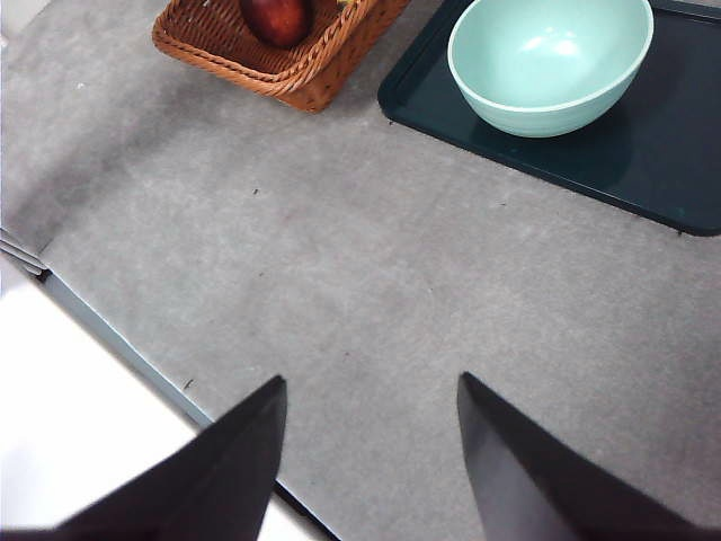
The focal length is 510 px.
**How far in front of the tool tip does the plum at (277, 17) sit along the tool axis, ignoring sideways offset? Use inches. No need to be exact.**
about 15 inches

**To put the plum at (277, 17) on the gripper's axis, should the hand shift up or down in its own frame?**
up

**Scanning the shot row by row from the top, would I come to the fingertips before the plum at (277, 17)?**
no

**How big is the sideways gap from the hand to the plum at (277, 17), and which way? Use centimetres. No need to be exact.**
left 8 centimetres

